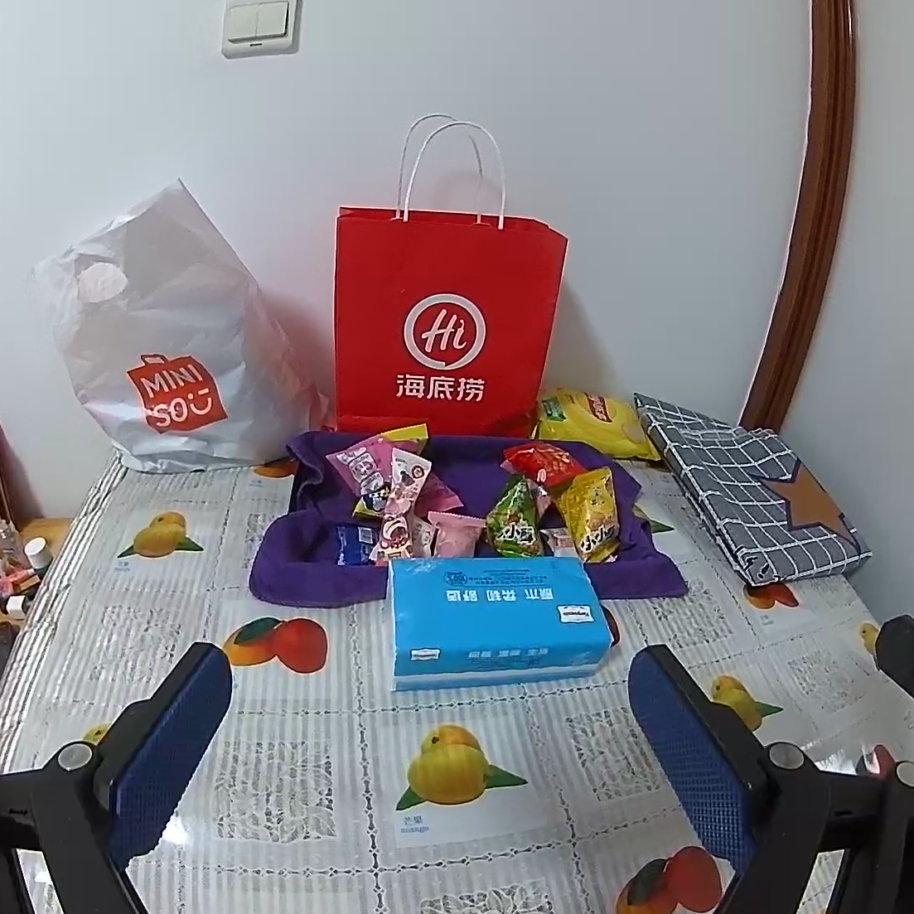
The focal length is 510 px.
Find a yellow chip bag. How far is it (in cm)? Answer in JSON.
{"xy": [588, 509], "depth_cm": 43.6}
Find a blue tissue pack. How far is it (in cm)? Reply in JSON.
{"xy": [482, 621], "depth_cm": 33.7}
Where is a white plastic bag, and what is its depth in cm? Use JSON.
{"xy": [170, 344], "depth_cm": 41.1}
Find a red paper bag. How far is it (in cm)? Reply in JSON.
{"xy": [446, 303], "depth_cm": 48.3}
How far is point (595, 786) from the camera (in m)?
0.295
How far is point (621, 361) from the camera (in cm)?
68.4
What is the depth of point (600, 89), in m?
0.444
